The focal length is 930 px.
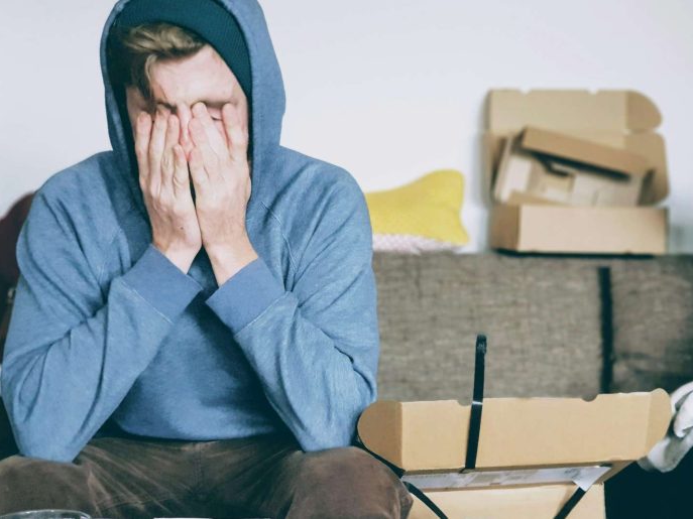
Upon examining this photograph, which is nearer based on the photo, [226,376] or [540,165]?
[226,376]

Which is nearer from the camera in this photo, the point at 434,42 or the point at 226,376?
the point at 226,376

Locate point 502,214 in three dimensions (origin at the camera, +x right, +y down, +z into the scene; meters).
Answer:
(0.37, -0.11, 2.22)

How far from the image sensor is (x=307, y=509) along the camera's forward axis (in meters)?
1.03

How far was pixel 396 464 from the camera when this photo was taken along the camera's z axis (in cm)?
112

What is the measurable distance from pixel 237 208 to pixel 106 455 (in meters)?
0.38

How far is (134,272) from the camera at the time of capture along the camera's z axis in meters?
1.24

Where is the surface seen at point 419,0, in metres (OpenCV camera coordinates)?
(0.18, -0.66, 2.36)

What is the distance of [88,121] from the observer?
7.47 ft

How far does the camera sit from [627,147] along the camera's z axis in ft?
7.62

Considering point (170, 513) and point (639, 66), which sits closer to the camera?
point (170, 513)

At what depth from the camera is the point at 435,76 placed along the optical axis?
2365mm

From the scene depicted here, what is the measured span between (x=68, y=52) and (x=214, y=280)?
1187mm

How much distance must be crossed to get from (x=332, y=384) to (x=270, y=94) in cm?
45

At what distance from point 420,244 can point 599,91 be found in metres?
0.67

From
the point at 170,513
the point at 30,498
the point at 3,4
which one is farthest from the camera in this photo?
the point at 3,4

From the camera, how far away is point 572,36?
2.39 meters

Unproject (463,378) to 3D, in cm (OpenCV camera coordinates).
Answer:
(24, 24, 191)

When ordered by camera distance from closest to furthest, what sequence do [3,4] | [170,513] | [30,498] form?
[30,498], [170,513], [3,4]

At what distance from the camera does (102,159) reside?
1.41 metres

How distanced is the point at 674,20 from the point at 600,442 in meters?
1.62

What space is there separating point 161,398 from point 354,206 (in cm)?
39

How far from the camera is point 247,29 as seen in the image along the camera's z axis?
1.31 m
